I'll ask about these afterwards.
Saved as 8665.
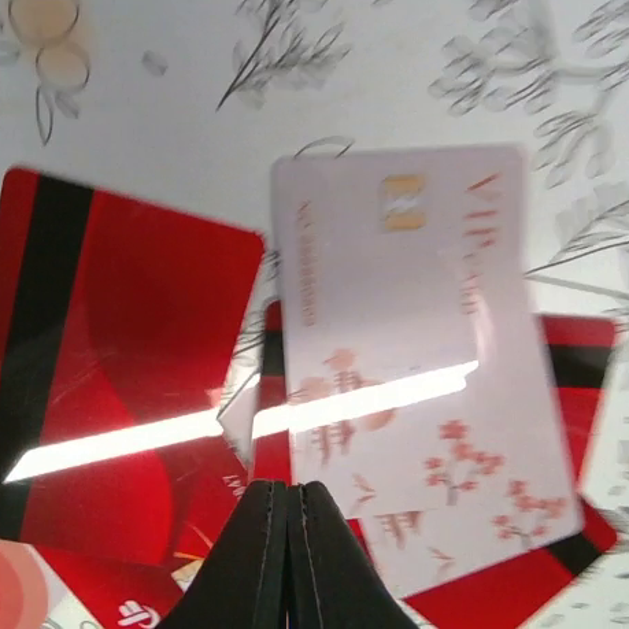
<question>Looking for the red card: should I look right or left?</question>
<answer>left</answer>
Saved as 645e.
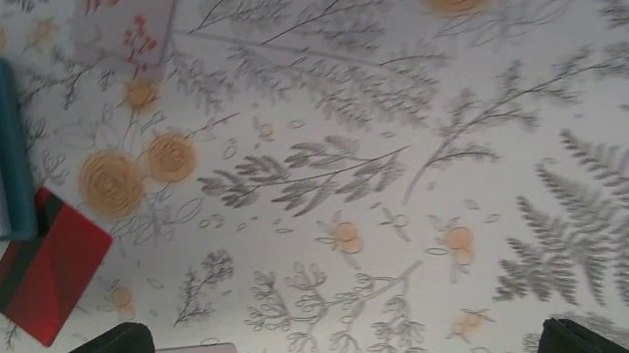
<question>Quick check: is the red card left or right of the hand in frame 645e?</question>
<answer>left</answer>
